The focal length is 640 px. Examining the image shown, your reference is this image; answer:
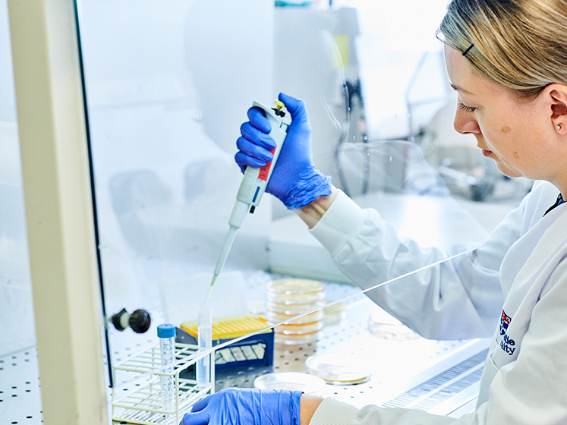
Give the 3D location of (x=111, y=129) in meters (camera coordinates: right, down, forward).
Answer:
(-0.40, -0.19, 1.48)

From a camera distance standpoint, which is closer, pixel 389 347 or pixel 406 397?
pixel 406 397

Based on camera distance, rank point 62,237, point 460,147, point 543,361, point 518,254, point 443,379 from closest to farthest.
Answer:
point 62,237
point 543,361
point 518,254
point 443,379
point 460,147

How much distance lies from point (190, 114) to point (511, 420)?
100cm

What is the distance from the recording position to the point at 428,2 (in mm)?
1449

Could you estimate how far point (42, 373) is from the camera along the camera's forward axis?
76 centimetres

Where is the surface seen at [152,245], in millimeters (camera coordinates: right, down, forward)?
(-325, 82, 1585)

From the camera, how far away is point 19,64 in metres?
0.70

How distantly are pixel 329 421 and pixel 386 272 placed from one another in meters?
0.48

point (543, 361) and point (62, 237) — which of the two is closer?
point (62, 237)

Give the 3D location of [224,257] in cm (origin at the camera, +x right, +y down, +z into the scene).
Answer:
(-12, 9, 127)

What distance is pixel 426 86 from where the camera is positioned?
1.62 m

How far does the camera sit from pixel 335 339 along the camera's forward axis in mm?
1640

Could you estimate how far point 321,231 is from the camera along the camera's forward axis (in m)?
1.40

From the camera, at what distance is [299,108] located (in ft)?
4.29

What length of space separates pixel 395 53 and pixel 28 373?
1.08 metres

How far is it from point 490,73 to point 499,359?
18.5 inches

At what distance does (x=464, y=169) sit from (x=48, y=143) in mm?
1364

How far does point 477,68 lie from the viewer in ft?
3.24

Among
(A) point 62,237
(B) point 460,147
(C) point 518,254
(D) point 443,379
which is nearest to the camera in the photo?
(A) point 62,237

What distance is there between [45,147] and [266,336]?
78cm

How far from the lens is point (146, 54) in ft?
4.82

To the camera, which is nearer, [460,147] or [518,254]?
[518,254]
